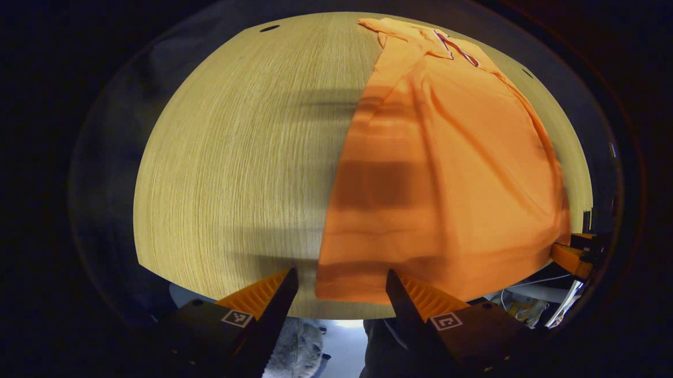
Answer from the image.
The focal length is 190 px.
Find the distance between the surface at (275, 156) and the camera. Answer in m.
0.159
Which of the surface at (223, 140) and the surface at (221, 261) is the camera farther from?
surface at (223, 140)
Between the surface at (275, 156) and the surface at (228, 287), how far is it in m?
0.157
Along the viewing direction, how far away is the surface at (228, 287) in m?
0.138
